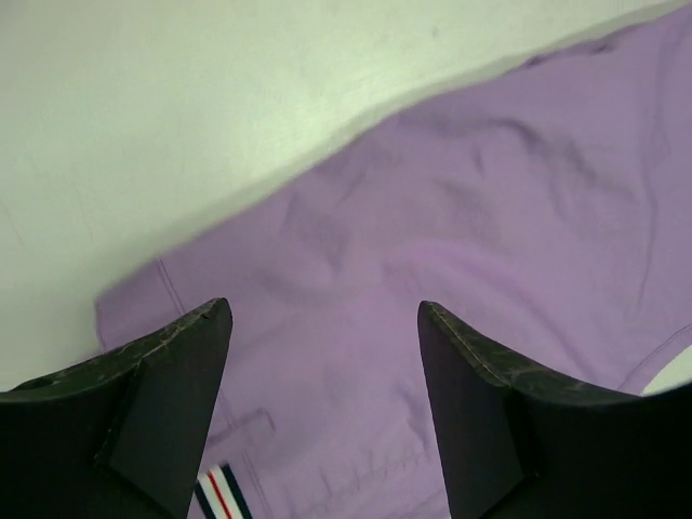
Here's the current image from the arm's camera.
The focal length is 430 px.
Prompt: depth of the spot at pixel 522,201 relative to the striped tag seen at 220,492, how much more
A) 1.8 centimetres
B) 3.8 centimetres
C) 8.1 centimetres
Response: B

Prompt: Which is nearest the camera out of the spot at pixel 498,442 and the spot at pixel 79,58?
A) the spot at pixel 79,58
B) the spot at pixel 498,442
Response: B

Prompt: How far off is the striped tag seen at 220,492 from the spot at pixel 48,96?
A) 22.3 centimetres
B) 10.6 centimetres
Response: A

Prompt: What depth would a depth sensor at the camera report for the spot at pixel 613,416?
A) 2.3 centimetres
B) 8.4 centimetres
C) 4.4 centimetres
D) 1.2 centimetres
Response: C

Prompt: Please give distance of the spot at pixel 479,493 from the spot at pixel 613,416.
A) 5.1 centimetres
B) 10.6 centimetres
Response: A

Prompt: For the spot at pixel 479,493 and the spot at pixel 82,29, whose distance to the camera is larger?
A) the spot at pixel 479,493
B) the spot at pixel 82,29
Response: B

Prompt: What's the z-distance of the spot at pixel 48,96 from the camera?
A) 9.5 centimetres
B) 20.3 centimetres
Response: B

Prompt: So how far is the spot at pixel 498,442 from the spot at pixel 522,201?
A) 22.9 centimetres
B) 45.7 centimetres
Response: A

